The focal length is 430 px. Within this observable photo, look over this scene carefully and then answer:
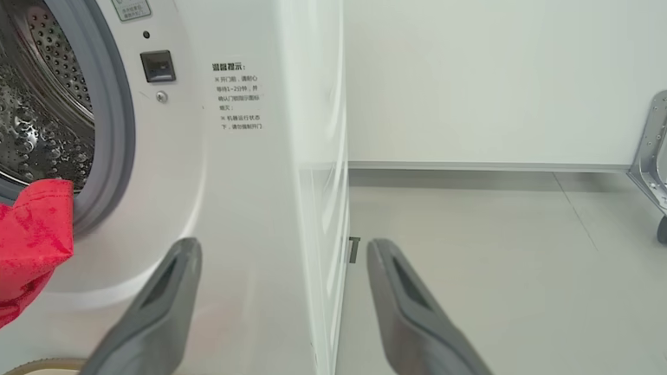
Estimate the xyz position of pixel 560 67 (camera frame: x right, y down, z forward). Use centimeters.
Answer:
(40.2, -21.1, 85.7)

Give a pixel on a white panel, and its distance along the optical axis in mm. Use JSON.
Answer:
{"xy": [518, 32], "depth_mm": 834}

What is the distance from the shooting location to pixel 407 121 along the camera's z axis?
3.066 feet

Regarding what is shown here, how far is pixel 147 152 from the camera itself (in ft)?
1.056

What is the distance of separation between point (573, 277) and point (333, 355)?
467mm

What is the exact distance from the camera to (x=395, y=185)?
1.081m

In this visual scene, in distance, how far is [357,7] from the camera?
835 millimetres

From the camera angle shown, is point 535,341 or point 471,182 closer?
point 535,341

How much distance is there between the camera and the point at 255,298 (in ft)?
1.187

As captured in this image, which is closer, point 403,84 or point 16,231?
point 16,231

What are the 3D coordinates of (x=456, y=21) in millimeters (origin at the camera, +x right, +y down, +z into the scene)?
(211, -291, 832)

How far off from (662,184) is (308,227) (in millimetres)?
847

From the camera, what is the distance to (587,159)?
3.079ft

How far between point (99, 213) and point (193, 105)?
14.5cm

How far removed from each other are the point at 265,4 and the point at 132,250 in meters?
0.245

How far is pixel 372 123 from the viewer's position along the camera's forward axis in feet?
3.092

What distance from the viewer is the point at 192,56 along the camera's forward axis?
272 millimetres

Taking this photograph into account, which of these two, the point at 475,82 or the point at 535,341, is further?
the point at 475,82
